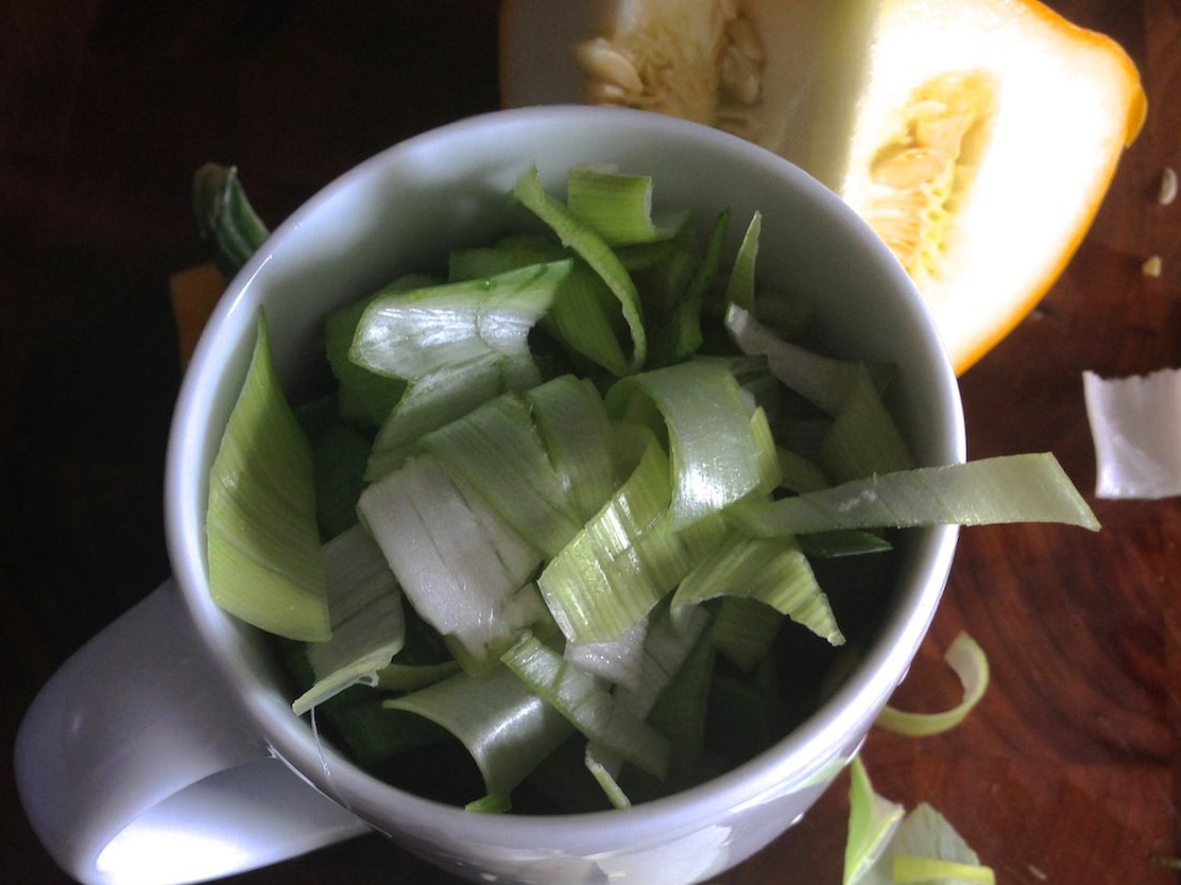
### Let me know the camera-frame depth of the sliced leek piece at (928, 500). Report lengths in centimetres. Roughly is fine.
Roughly 20 centimetres from the viewpoint.

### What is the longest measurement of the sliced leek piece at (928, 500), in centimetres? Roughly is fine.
Roughly 4 centimetres at its longest.

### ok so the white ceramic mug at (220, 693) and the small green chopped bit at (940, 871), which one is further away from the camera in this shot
The small green chopped bit, it's more distant.

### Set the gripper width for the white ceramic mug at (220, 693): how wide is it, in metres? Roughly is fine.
I'd say 0.08 metres.

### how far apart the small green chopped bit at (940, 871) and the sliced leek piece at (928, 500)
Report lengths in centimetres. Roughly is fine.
They're about 8 centimetres apart.

